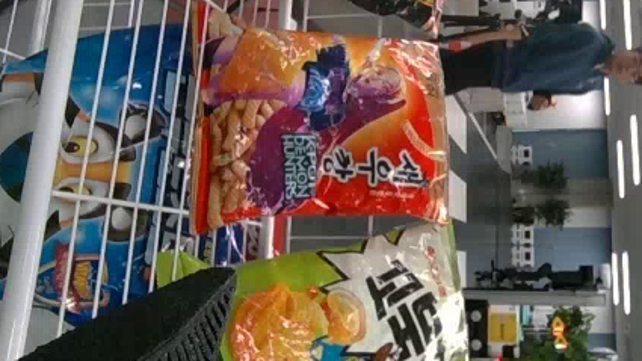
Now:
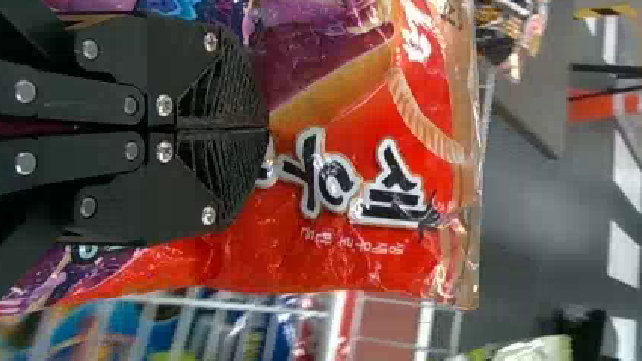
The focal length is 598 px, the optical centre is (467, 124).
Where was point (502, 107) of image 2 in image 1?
hidden
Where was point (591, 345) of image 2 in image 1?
hidden
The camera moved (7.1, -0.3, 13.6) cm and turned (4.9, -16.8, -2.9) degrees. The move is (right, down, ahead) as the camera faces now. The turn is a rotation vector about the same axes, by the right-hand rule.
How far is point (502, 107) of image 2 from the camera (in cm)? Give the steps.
Same point in image 1: hidden, so can't triangulate
Depth ≈ 123.0 cm
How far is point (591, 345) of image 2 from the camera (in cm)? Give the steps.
Same point in image 1: hidden, so can't triangulate
Depth ≈ 384.6 cm
